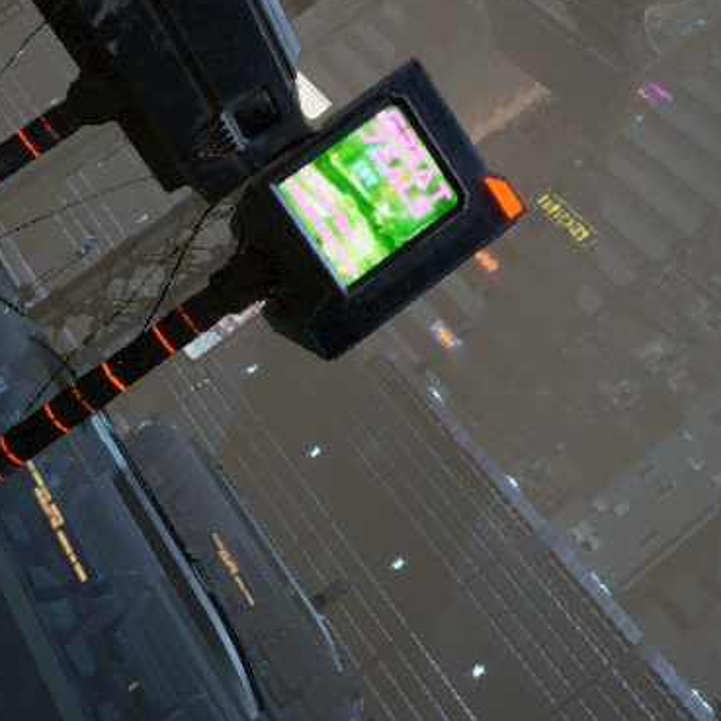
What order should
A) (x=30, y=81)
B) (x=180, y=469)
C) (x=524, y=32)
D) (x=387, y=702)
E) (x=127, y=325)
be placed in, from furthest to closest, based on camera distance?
(x=524, y=32), (x=30, y=81), (x=180, y=469), (x=387, y=702), (x=127, y=325)

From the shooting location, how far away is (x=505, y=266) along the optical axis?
44751mm

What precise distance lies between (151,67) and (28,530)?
290 inches

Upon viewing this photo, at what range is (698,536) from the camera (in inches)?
1704

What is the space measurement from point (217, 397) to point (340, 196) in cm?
3055

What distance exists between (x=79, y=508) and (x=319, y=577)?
58.9 ft

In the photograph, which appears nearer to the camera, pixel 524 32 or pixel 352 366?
pixel 352 366

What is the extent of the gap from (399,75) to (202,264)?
62.3 feet

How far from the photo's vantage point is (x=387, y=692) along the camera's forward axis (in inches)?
1127

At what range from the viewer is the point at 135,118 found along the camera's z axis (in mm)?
5704

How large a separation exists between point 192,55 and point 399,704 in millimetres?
29386

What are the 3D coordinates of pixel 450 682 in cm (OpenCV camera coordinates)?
(382, 1426, 2902)

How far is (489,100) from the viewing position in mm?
67123

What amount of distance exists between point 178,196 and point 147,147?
108 ft

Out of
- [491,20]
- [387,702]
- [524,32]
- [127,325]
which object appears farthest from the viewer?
[491,20]

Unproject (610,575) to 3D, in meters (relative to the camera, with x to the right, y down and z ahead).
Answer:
(15.34, 13.30, 41.42)

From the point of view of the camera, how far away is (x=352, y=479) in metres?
31.6

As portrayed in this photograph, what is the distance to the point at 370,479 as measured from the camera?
31.4 metres

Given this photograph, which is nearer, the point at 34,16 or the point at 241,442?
the point at 241,442

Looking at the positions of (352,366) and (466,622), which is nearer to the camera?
(466,622)

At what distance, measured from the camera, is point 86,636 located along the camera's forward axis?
7985 mm

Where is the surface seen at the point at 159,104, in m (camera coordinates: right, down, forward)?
(-1.78, -2.26, 5.26)

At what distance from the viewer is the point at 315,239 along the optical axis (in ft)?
11.7
